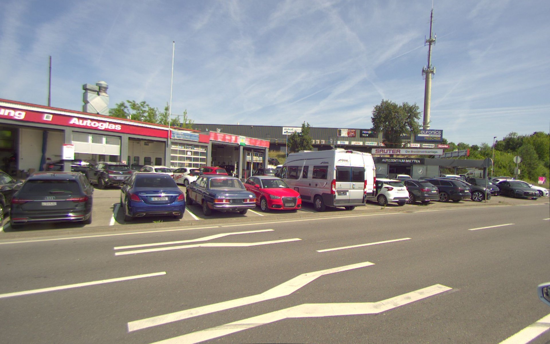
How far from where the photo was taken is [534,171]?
6484cm

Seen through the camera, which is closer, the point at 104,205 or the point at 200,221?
the point at 200,221

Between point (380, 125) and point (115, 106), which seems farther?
point (380, 125)

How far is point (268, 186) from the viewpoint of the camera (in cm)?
1210

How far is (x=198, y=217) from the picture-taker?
902 cm

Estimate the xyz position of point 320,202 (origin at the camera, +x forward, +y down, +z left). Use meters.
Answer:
(12.42, 1.19, -1.91)

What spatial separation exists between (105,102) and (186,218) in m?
31.0

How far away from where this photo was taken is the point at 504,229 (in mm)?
8555

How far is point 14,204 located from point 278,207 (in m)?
8.52

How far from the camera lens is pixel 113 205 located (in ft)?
35.9

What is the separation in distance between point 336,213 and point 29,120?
65.2ft

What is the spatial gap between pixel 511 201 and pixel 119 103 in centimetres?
4640

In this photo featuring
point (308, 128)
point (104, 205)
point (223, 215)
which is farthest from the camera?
point (308, 128)

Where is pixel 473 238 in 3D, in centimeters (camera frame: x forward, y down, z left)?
(713, 157, -497)

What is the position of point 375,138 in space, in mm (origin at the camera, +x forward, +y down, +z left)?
(78853, -9432, -27573)

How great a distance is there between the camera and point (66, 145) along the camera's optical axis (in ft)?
63.6

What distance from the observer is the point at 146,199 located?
8.39 metres

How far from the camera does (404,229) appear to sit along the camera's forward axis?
824cm

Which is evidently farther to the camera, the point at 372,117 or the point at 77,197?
the point at 372,117

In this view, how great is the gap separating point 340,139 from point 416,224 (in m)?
70.5

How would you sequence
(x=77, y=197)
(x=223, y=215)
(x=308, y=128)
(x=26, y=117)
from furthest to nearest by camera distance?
1. (x=308, y=128)
2. (x=26, y=117)
3. (x=223, y=215)
4. (x=77, y=197)

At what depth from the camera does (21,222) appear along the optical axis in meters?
7.50

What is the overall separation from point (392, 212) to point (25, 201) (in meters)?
12.1
